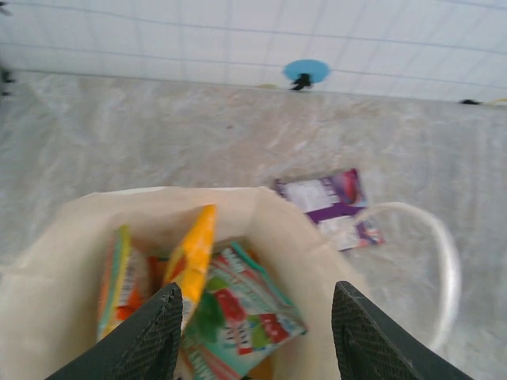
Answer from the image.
from the fingertips to the yellow-orange packet, what's the x, y, z offset in mm? axes are x right, y down, z forward.
Answer: (-48, 16, 154)
